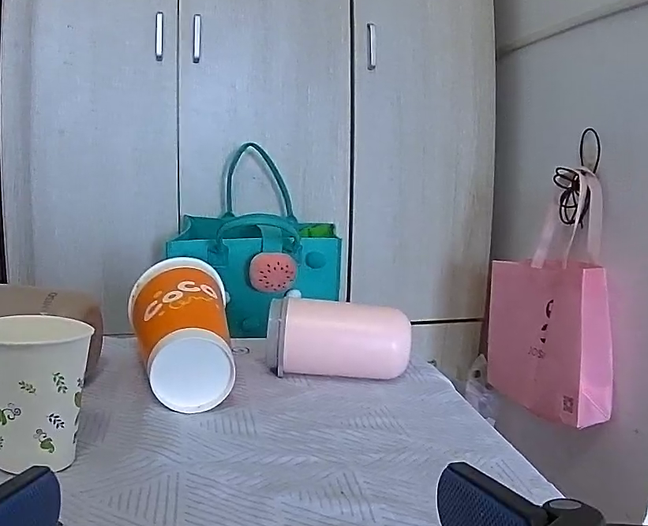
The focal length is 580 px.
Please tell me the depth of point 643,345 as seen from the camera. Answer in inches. Point 643,345 sits about 33.2 inches away.
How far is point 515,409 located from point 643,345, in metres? Best guess: 0.416 metres.
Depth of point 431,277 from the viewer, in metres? Its depth is about 1.336 metres.
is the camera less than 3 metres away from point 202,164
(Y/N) Y
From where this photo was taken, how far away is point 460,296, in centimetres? Somewhere near 137.1 centimetres.
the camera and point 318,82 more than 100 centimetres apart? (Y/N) Y
